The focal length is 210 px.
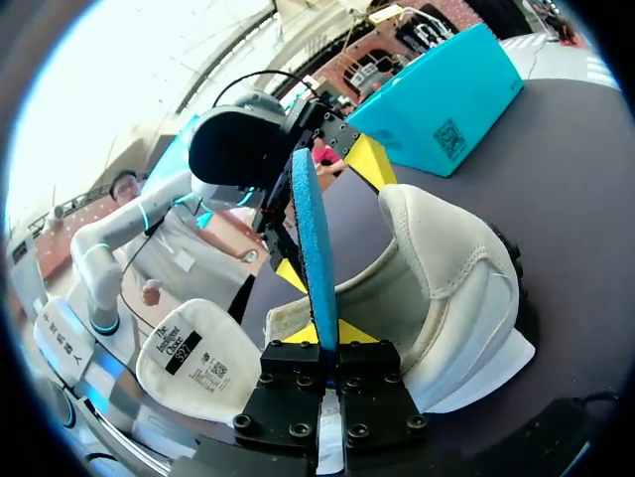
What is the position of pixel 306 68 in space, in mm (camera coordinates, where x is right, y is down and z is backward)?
(-794, -5547, -4809)

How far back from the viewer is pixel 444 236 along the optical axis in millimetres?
65

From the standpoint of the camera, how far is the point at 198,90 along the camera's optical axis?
3.650m

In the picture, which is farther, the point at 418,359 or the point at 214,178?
the point at 214,178

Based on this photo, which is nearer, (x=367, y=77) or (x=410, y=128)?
(x=410, y=128)

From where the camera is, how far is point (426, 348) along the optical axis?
2.70 inches

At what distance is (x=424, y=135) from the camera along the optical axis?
0.216 meters

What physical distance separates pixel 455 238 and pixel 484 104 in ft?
0.981

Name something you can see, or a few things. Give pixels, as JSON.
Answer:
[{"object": "insole", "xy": [313, 249]}]

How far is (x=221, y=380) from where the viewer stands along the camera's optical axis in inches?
4.41

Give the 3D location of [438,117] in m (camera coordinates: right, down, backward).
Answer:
(0.135, -0.160, -0.203)

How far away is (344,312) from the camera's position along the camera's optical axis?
4.96 inches

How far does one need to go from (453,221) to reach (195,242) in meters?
1.081

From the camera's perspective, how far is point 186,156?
45.22 inches

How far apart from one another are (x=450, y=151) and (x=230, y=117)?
25.7cm

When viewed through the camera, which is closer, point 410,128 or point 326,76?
point 410,128

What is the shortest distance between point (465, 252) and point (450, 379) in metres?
0.059

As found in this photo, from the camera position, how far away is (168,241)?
78.9cm
